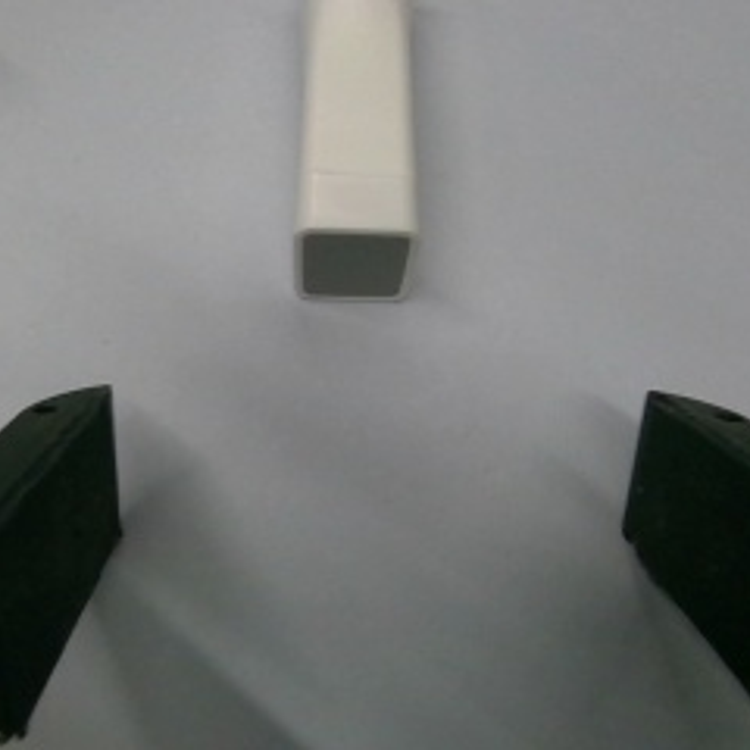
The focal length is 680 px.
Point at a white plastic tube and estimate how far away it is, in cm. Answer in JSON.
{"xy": [357, 176], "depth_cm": 10.9}
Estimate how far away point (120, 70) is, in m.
0.15
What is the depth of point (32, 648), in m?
0.07
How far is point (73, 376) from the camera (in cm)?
11.5
